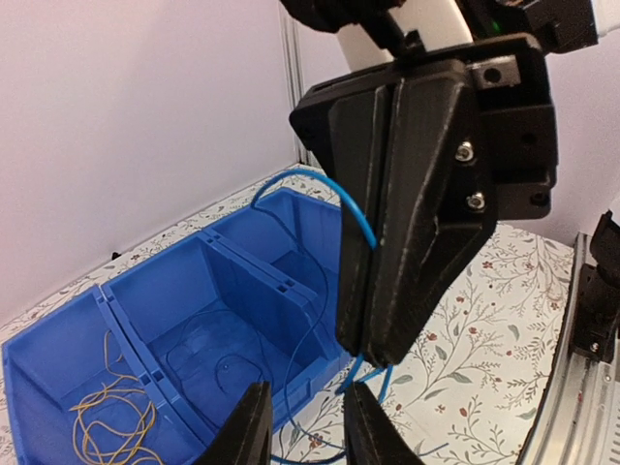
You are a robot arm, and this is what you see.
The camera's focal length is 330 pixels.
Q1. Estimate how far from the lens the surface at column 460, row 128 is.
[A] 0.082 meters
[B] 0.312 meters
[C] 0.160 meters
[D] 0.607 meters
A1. [A]

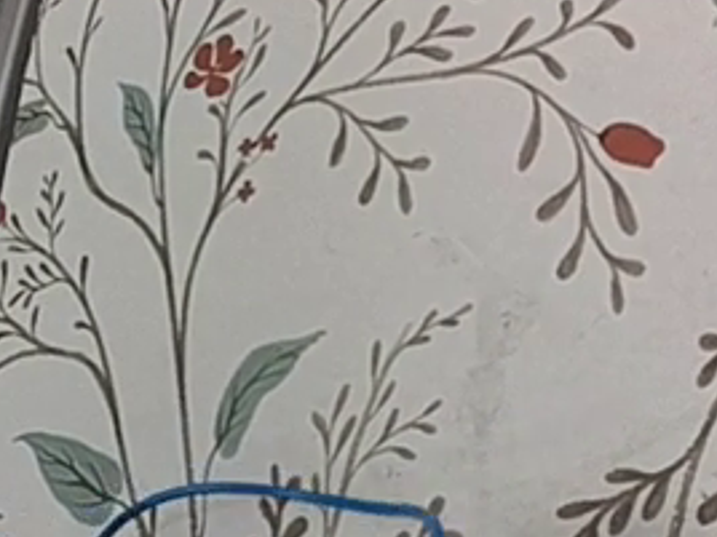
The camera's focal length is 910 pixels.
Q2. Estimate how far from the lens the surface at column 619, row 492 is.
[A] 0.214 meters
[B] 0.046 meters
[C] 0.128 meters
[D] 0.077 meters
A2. [C]

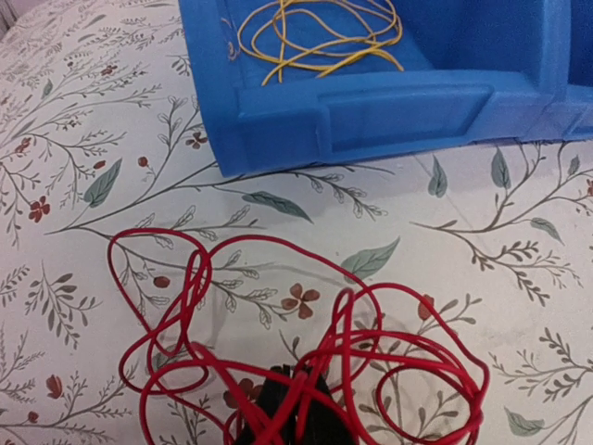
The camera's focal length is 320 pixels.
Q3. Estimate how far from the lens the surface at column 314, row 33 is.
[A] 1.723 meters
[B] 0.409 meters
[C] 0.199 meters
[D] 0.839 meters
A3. [C]

